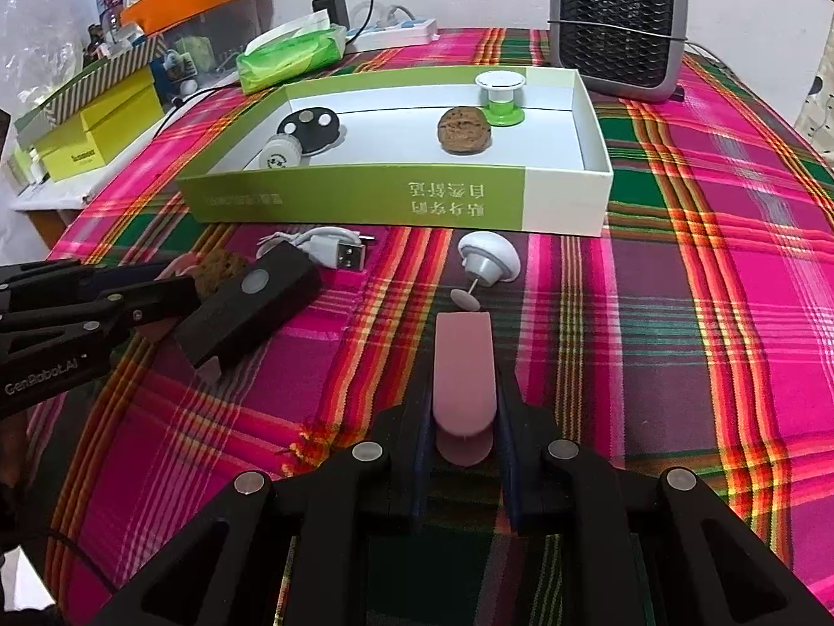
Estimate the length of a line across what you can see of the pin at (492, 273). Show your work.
True size ≈ 2.1 cm
Edges: (463, 268), (517, 278)
Size in pixels = √((517 - 463)² + (278 - 268)²) = 55 px
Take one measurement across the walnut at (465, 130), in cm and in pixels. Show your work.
True size ≈ 3.2 cm
Edges: (437, 132), (491, 129)
Size in pixels = √((491 - 437)² + (132 - 129)²) = 54 px
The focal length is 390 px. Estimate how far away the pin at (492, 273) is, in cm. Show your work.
Depth = focal length · true size / size in pixels = 390 · 2.1 / 55 = 14.9 cm
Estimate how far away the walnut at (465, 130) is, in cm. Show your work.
Depth = focal length · true size / size in pixels = 390 · 3.2 / 54 = 23.1 cm
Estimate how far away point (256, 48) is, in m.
0.374
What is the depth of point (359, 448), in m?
0.078
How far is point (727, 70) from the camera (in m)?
0.409
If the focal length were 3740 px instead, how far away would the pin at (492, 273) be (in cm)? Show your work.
Depth = focal length · true size / size in pixels = 3740 · 2.1 / 55 = 142.8 cm
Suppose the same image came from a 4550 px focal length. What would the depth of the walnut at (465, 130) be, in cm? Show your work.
Depth = focal length · true size / size in pixels = 4550 · 3.2 / 54 = 269.6 cm
